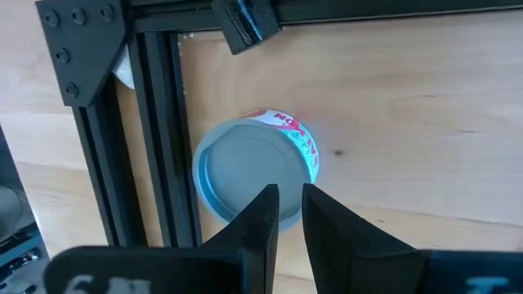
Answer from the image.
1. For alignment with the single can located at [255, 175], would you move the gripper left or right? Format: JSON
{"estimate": "left"}
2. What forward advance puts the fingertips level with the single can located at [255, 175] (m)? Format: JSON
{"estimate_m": 0.028}
